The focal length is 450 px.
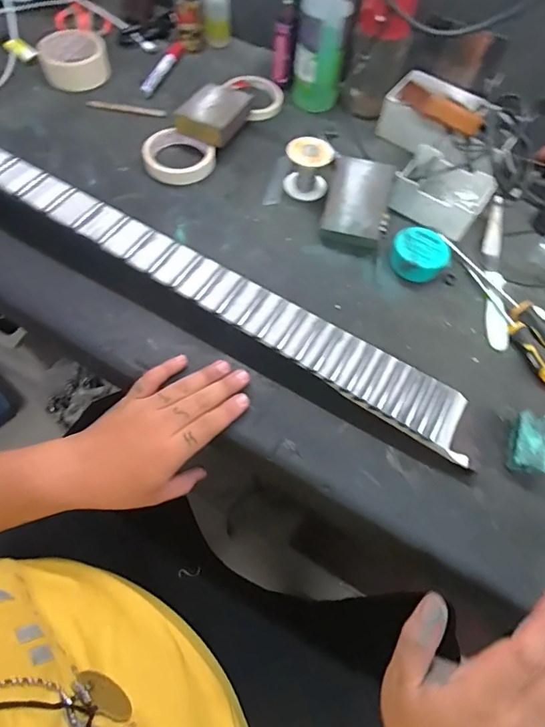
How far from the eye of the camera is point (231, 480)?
1090 millimetres

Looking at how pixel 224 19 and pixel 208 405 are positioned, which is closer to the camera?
pixel 208 405

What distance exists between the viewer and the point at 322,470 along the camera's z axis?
42.9 centimetres

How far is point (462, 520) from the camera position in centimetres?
41.0

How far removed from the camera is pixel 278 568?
1.047 metres

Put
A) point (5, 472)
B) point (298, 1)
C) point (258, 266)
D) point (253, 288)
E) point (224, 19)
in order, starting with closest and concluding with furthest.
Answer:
1. point (5, 472)
2. point (253, 288)
3. point (258, 266)
4. point (298, 1)
5. point (224, 19)

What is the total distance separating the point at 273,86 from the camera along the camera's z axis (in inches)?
27.48

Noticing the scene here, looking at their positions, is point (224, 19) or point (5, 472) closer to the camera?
point (5, 472)

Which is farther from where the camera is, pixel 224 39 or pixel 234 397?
pixel 224 39

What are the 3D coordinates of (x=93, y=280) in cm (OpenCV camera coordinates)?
(-20.2, -9.4, 50.6)

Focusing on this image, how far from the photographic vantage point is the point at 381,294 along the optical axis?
52.2 cm

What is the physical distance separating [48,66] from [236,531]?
0.973 m

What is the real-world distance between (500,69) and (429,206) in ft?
0.744

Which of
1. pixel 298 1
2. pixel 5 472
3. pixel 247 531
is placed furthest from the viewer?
pixel 247 531

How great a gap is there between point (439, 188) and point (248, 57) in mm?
410

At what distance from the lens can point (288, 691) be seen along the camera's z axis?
475 mm

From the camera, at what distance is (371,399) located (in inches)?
17.03

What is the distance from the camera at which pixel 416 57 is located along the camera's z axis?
62.0 centimetres

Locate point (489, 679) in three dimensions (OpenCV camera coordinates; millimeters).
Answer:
(139, 202, 287)

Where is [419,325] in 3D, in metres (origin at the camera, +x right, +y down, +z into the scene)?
(0.168, -0.044, 0.511)

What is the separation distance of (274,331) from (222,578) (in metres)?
0.318

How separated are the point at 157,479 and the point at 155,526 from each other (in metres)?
0.187

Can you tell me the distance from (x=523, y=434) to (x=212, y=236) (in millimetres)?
403
